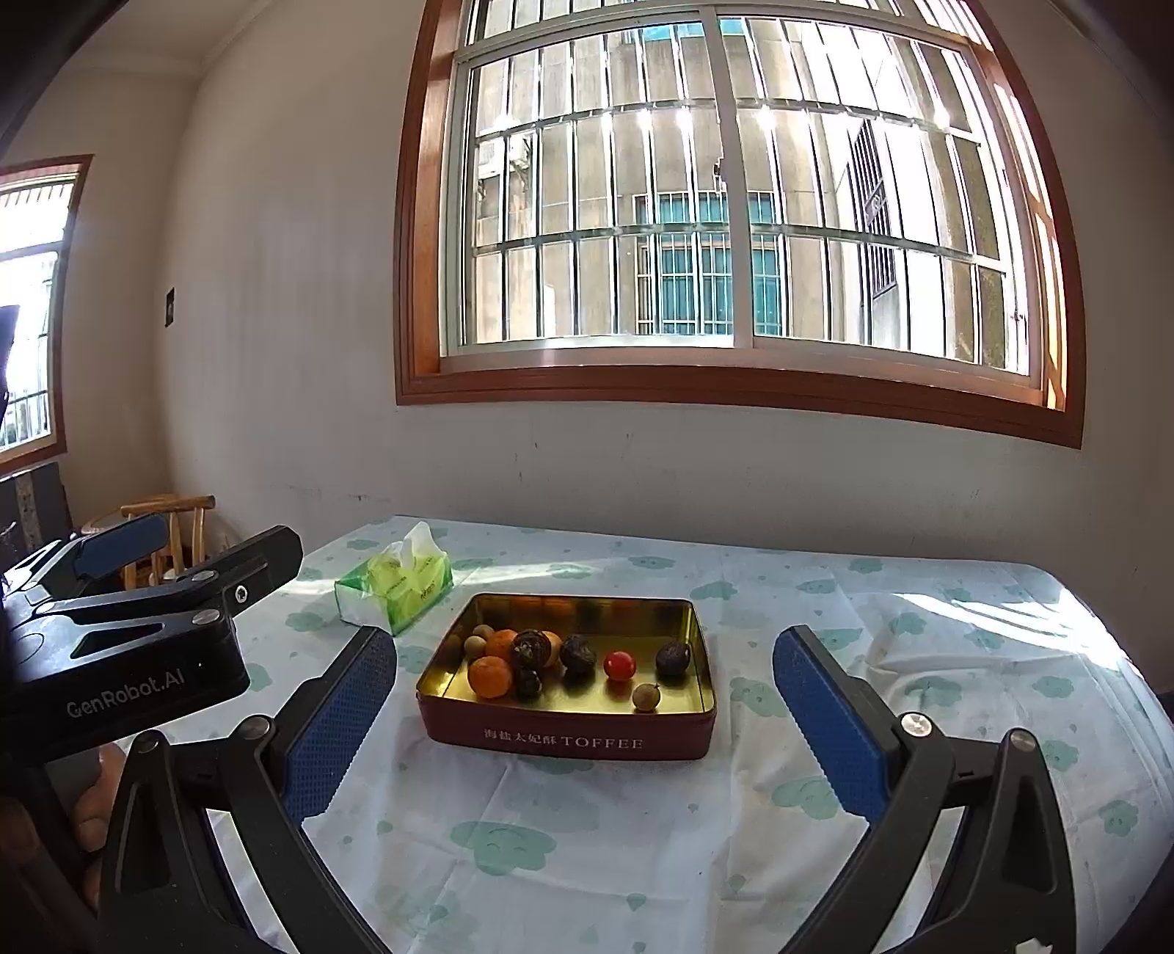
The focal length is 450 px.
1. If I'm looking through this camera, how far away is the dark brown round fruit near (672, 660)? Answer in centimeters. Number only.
40.6
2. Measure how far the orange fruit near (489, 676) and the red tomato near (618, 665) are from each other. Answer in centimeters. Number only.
11.8
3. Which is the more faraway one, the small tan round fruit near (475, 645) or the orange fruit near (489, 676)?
small tan round fruit
